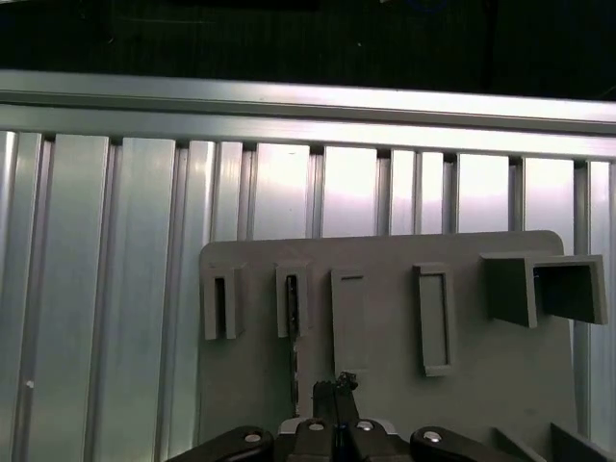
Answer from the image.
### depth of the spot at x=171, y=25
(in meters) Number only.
1.026

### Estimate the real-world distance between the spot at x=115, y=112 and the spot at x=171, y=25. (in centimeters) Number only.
97.9

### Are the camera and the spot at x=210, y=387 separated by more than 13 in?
no

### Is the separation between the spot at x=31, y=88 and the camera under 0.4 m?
yes

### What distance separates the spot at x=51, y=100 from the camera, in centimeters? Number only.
22.5

